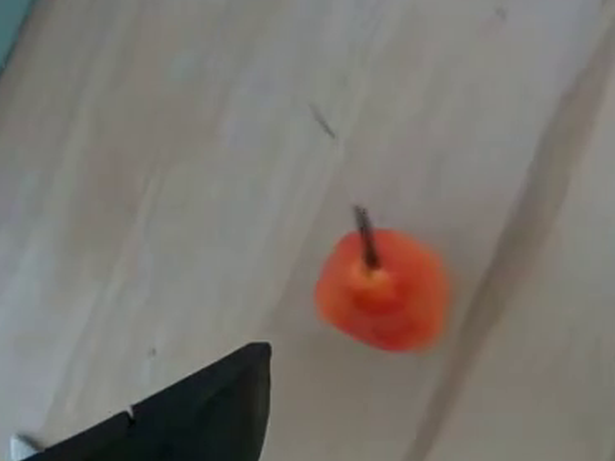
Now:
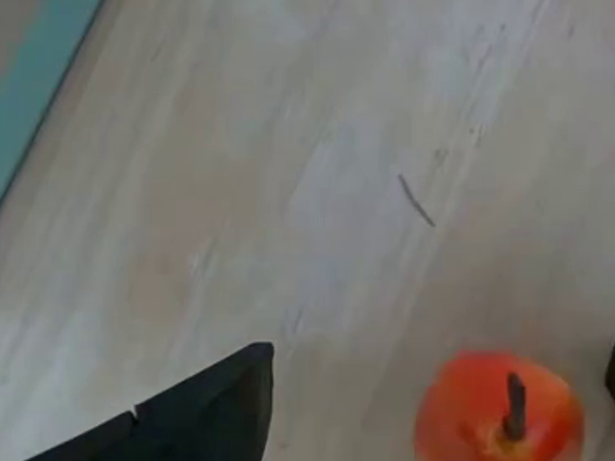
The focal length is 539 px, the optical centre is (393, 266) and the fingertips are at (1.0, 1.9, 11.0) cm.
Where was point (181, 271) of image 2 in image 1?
[128, 190]
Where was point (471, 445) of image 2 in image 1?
[348, 288]
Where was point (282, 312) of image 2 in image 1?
[214, 221]
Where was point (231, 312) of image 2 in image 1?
[172, 223]
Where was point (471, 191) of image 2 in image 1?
[365, 114]
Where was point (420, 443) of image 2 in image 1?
[318, 303]
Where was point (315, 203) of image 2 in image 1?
[239, 129]
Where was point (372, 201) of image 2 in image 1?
[284, 126]
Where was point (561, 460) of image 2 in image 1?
[419, 296]
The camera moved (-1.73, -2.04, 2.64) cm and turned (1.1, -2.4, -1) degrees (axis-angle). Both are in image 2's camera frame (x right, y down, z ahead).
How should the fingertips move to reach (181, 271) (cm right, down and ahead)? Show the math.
Same point in image 1: (128, 190)
Lens distortion: small
Corrected for the turn = (128, 190) rotated by (-1.1, 2.4, 1) degrees = (157, 198)
Shift in y = 198 − 271 = -73 px
Pixels from centre = 198 − 266 = -68 px
Depth = (focal length × move down − pixels from centre × move ahead) ÷ shift = (539 × (-2.04) − (-68) × 2.64) ÷ (-73) = (-1099.56 − (-179.52)) ÷ (-73) = -920.04 ÷ (-73) = 12.6 cm
Right of the camera = (x − centre x) × depth ÷ focal length = (181 − 393) × 12.6 ÷ 539 = -5.0 cm
Down from the camera = (y − centre y) × depth ÷ focal length = (271 − 266) × 12.6 ÷ 539 = 0.1 cm
From the fingertips = (right, down, depth) − fingertips = (-5.0, 0.1, 12.6) − (1.0, 1.9, 11.0) = (-6.0, -1.8, 1.6) cm
Between the fingers? no
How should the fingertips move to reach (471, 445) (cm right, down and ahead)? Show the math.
Same point in image 1: (348, 288)
Lens distortion: small
Corrected for the turn = (348, 288) rotated by (-1.1, 2.4, 1) degrees = (370, 298)
Shift in y = 298 − 445 = -147 px
Pixels from centre = 298 − 266 = 32 px
Depth = (focal length × move down − pixels from centre × move ahead) ÷ shift = (539 × (-2.04) − 32 × 2.64) ÷ (-147) = (-1099.56 − 84.48) ÷ (-147) = -1184.04 ÷ (-147) = 8.1 cm
Right of the camera = (x − centre x) × depth ÷ focal length = (471 − 393) × 8.1 ÷ 539 = 1.2 cm
Down from the camera = (y − centre y) × depth ÷ focal length = (445 − 266) × 8.1 ÷ 539 = 2.7 cm
From the fingertips = (right, down, depth) − fingertips = (1.2, 2.7, 8.1) − (1.0, 1.9, 11.0) = (0.2, 0.8, -2.9) cm
Between the fingers? maybe
